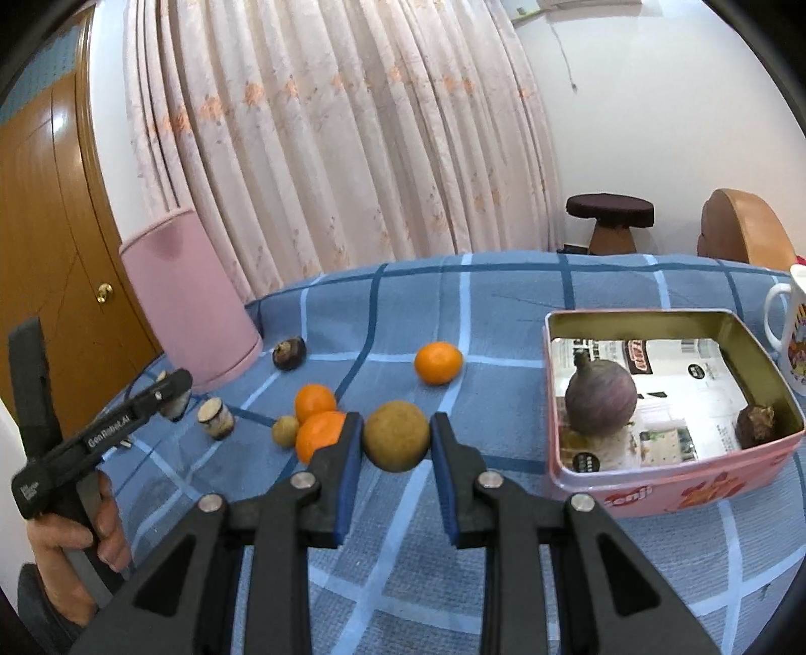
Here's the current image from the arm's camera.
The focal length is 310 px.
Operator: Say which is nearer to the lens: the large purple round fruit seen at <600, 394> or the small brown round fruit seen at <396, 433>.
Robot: the small brown round fruit
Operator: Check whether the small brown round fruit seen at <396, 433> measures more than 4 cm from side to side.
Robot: no
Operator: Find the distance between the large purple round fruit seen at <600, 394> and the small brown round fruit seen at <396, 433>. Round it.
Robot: 13 cm
